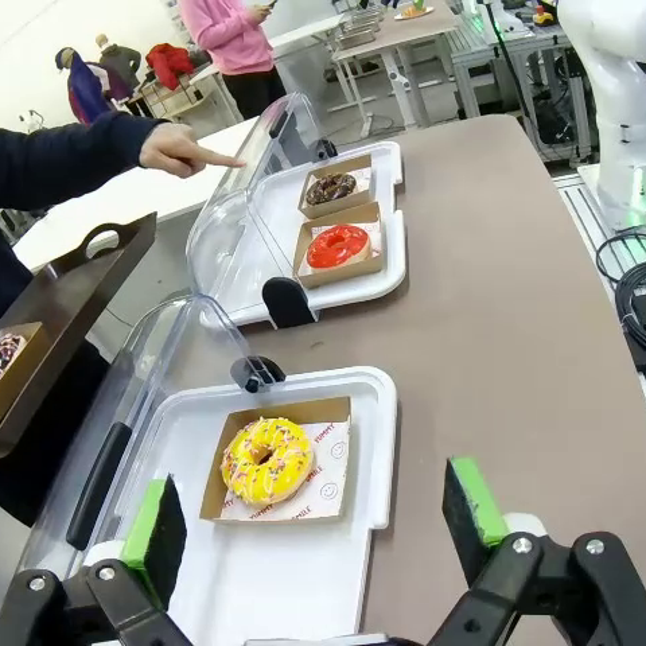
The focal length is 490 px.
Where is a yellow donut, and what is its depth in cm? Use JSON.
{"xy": [268, 458], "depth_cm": 48.3}
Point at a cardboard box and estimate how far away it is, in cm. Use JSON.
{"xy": [319, 411], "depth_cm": 49.1}
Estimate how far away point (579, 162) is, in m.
2.02
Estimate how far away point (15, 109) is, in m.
3.59
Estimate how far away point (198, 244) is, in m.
0.63
